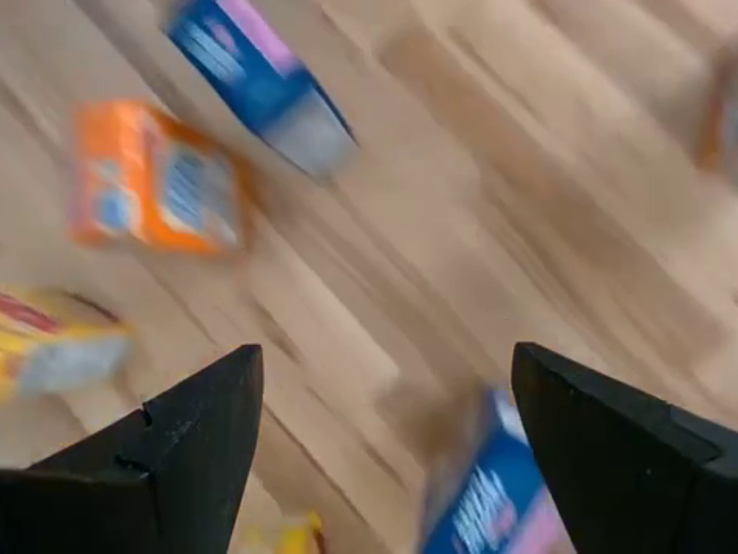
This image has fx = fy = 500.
| deeper of the spot at pixel (x=463, y=403) and the spot at pixel (x=183, y=210) | The spot at pixel (x=463, y=403). |
| deeper of the spot at pixel (x=585, y=185) and the spot at pixel (x=154, y=413) | The spot at pixel (x=585, y=185). |
| deeper of the spot at pixel (x=597, y=185) and the spot at pixel (x=174, y=468) | The spot at pixel (x=597, y=185). |
| the spot at pixel (x=468, y=28) depth from viewpoint | 338 mm. |
